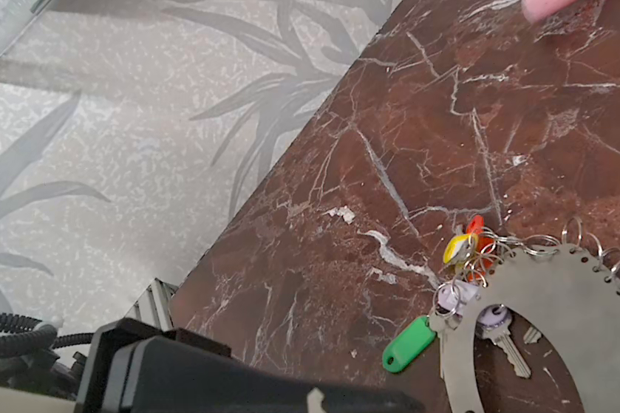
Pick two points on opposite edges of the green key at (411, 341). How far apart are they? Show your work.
Real size ≈ 4.6 cm
Opposite edges: (385, 368), (428, 324)
Apparent size = √((428 − 385)² + (368 − 324)²) = 62 px
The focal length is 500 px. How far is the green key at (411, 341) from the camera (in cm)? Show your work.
Depth = focal length × real size ÷ apparent size = 500 × 4.6 ÷ 62 = 37.1 cm
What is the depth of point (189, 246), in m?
0.788
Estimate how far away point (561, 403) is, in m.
0.276
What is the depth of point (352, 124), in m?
0.621
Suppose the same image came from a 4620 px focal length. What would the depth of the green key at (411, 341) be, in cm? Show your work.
Depth = focal length × real size ÷ apparent size = 4620 × 4.6 ÷ 62 = 342.8 cm
